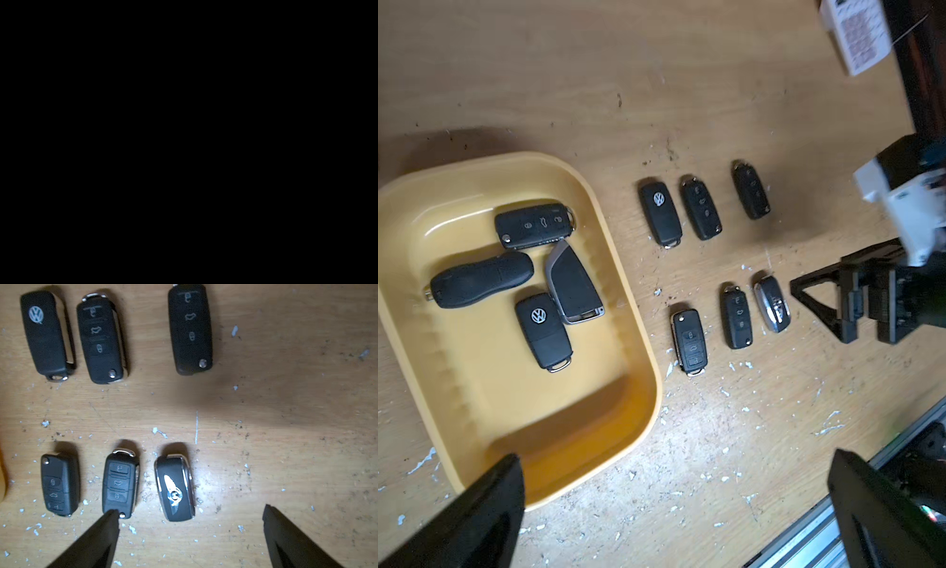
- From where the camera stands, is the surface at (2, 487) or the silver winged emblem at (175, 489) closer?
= silver winged emblem at (175, 489)
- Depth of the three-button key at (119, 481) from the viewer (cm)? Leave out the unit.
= 15.6
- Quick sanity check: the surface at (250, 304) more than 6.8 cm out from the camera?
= Yes.
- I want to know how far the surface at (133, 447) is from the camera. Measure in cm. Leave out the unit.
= 16.6
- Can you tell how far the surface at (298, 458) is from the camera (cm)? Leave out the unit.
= 15.7
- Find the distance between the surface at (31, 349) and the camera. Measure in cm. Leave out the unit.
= 13.9
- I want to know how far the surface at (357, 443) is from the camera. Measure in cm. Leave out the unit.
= 15.1
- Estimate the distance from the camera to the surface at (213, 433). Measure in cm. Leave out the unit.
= 15.8
